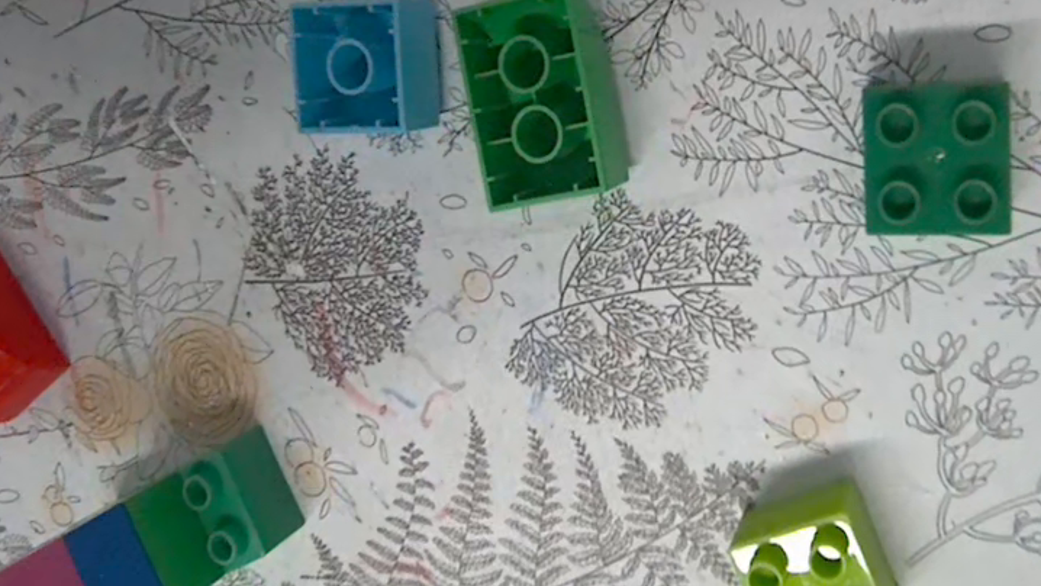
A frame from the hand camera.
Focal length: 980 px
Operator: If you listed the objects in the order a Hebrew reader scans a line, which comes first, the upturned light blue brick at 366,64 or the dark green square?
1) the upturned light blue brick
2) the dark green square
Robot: 2
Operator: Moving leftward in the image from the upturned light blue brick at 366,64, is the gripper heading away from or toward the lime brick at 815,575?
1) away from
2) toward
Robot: 1
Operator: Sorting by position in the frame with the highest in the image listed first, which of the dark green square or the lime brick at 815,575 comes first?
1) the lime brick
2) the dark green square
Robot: 2
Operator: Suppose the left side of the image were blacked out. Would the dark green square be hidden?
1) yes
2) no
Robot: 2
